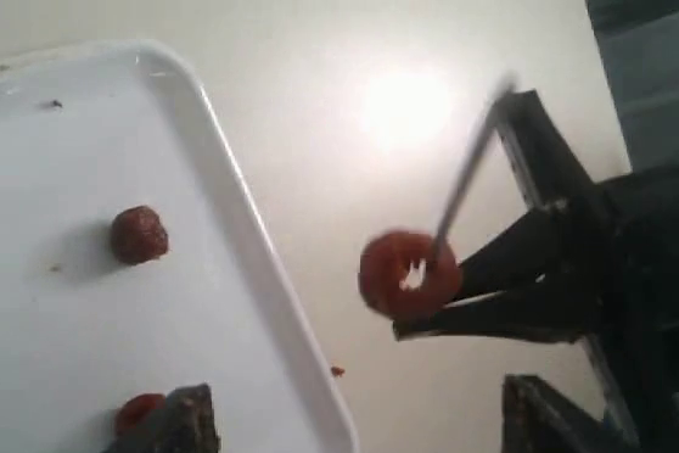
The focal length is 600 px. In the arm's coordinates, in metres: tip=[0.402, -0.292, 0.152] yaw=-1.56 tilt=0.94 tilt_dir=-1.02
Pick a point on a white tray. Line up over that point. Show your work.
White tray: pixel (71, 334)
Where the gripper would land: (17, 369)
Gap right in the image ≈ 0.020 m
Gap up in the image ≈ 0.013 m
Image right, in the arm's axes = (cos(yaw), sin(yaw)) = (cos(-1.56), sin(-1.56)) = (0.011, -1.000)
Image up, in the arm's axes = (-sin(yaw), cos(yaw)) = (1.000, 0.011)
Move = gap right × image right + gap up × image up = 0.020 × (0.011, -1.000) + 0.013 × (1.000, 0.011) = (0.013, -0.020) m
Goal = tip + move = (0.402, -0.292) + (0.013, -0.020) = (0.415, -0.312) m
Length of the move = √(0.013² + (-0.020)²) = 0.024 m
Lined up to begin with (within 0.02 m)? 0.024 ≥ 0.02, so no
